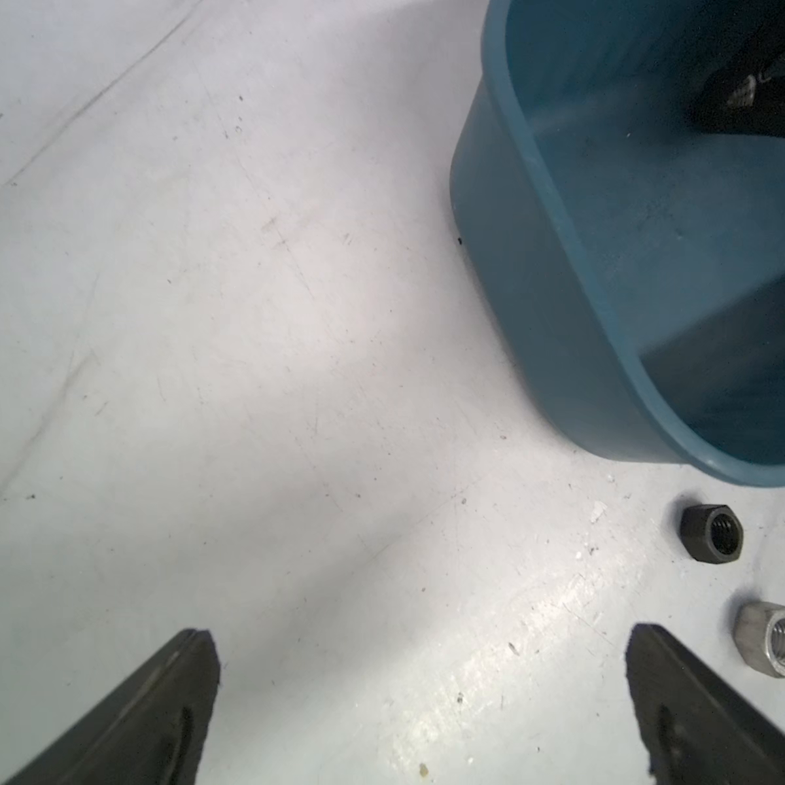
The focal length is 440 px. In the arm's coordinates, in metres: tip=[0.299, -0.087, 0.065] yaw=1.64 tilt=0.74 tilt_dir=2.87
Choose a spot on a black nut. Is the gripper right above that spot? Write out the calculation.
Black nut: at (712, 532)
Going straight down, the gripper lands at: (356, 592)
Gap right in the picture: about 0.152 m
Gap up in the picture: about 0.014 m
Picture right, in the arm's axes = (cos(yaw), sin(yaw)) = (cos(1.64), sin(1.64)) = (-0.069, 0.998)
Picture up, in the arm's axes = (-sin(yaw), cos(yaw)) = (-0.998, -0.069)
Move = gap right * picture right + gap up * picture up = 0.152 * (-0.069, 0.998) + 0.014 * (-0.998, -0.069) = (-0.024, 0.151) m
New position = tip + move = (0.299, -0.087) + (-0.024, 0.151) = (0.275, 0.064) m
Distance to move = sqrt((-0.024)^2 + 0.151^2) = 0.153 m
Lined up (within 0.02 m)? 0.153 >= 0.02, so no
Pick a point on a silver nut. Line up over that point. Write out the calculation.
Silver nut: at (768, 633)
Going straight down, the gripper lands at: (356, 592)
Gap right in the picture: about 0.167 m
Gap up in the picture: about -0.023 m
Picture right, in the arm's axes = (cos(yaw), sin(yaw)) = (cos(1.64), sin(1.64)) = (-0.069, 0.998)
Picture up, in the arm's axes = (-sin(yaw), cos(yaw)) = (-0.998, -0.069)
Move = gap right * picture right + gap up * picture up = 0.167 * (-0.069, 0.998) + (-0.023) * (-0.998, -0.069) = (0.011, 0.168) m
New position = tip + move = (0.299, -0.087) + (0.011, 0.168) = (0.310, 0.081) m
Distance to move = sqrt(0.011^2 + 0.168^2) = 0.168 m
Lined up before the move (within 0.02 m)? 0.168 >= 0.02, so no
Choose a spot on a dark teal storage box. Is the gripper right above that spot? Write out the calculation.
Dark teal storage box: at (734, 290)
Going straight down, the gripper lands at: (356, 592)
Gap right in the picture: about 0.182 m
Gap up in the picture: about 0.120 m
Picture right, in the arm's axes = (cos(yaw), sin(yaw)) = (cos(1.64), sin(1.64)) = (-0.069, 0.998)
Picture up, in the arm's axes = (-sin(yaw), cos(yaw)) = (-0.998, -0.069)
Move = gap right * picture right + gap up * picture up = 0.182 * (-0.069, 0.998) + 0.120 * (-0.998, -0.069) = (-0.132, 0.173) m
New position = tip + move = (0.299, -0.087) + (-0.132, 0.173) = (0.167, 0.086) m
Distance to move = sqrt((-0.132)^2 + 0.173^2) = 0.218 m
Lined up (within 0.02 m)? 0.218 >= 0.02, so no
